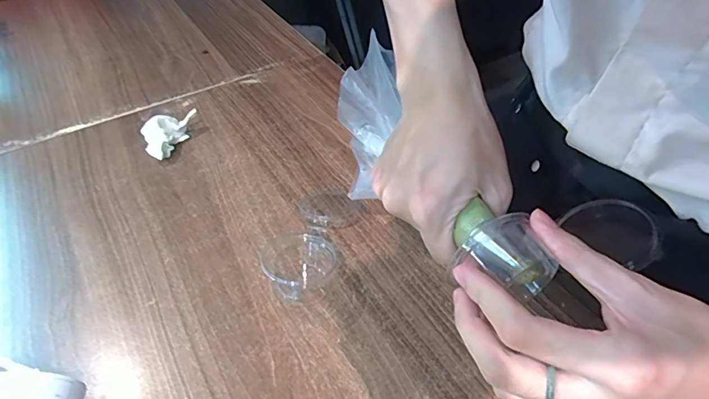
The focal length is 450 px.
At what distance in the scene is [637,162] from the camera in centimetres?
24.2

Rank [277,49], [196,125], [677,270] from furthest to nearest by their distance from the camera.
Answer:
[277,49], [196,125], [677,270]

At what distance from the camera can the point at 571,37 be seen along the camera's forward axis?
24.2 cm

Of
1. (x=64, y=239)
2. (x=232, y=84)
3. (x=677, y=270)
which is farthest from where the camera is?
(x=232, y=84)

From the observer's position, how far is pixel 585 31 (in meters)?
0.240

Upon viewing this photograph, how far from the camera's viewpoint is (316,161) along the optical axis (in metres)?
0.486

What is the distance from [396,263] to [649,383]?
22.6 centimetres

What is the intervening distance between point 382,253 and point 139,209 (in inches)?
9.47

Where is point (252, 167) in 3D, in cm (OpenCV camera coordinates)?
(-11.0, -3.4, 47.9)

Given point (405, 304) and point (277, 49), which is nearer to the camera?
point (405, 304)

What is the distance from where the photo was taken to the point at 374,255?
398 mm

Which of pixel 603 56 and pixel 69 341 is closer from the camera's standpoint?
pixel 603 56

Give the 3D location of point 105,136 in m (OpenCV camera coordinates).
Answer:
(-0.288, -0.073, 0.516)

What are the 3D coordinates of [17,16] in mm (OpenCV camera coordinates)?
(-559, -305, 740)

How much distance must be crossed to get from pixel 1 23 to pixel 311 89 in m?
0.530

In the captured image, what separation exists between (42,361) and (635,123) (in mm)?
429

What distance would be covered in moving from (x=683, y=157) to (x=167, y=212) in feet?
1.343

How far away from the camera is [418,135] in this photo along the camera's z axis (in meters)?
0.290

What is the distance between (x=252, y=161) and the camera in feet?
1.596

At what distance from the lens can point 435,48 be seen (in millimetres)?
287

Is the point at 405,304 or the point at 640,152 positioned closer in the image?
the point at 640,152

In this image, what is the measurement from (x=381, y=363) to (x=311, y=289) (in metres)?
0.084

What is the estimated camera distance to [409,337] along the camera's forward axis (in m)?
0.343
